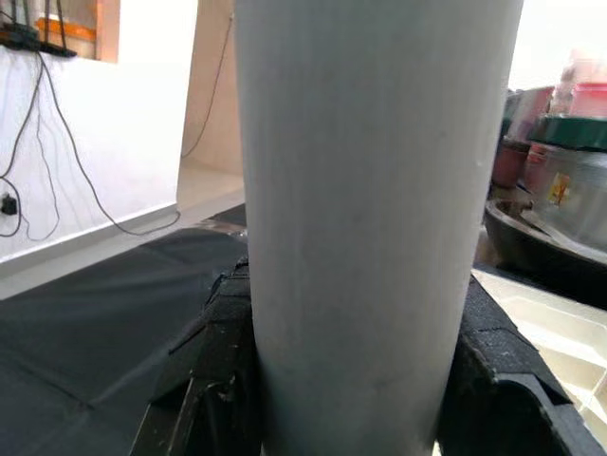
What's the depth to the spot at (307,412)? -> Roughly 6cm
Which lies at the greater depth: the spot at (155,273) or the spot at (469,432)? -> The spot at (155,273)
What is the distance between the camera and the spot at (260,283)? -> Roughly 6cm
How far does the camera sit from the spot at (408,391)? -> Roughly 6cm
How much distance separates the camera from the spot at (405,436)? -> Roughly 6cm
Estimate depth: the spot at (99,384). -> Roughly 29cm
Measure how far the spot at (405,436) and the spot at (408,391) are from each other. -> Roughly 1cm
